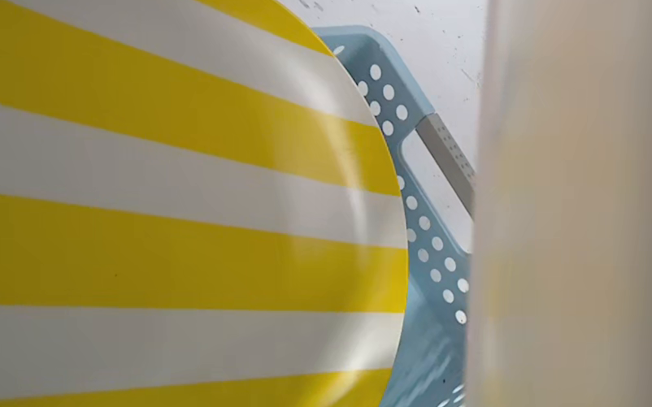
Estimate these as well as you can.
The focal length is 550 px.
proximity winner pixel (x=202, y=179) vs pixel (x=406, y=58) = pixel (x=202, y=179)
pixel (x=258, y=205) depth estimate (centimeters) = 25.3
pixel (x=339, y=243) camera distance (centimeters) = 26.7
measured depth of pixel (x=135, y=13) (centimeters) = 23.1
